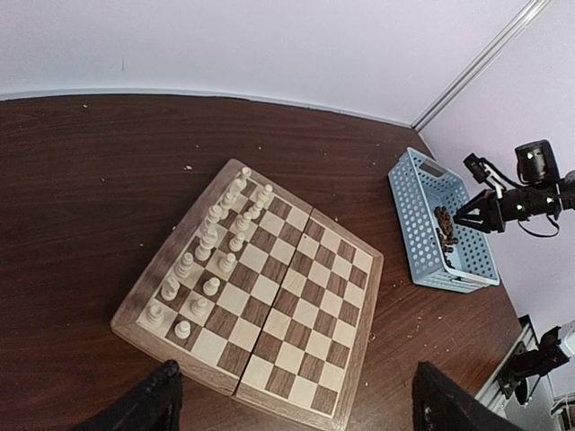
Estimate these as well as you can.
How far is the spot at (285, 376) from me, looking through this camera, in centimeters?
Roughly 30.6 centimeters.
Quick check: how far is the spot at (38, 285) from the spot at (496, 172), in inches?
Roughly 27.7 inches.
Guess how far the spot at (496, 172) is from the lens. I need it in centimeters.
Roughly 46.4 centimeters.
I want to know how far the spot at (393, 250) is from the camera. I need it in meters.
Roughly 0.535 meters.
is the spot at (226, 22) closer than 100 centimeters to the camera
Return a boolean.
True
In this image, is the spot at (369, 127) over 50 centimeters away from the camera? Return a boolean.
True
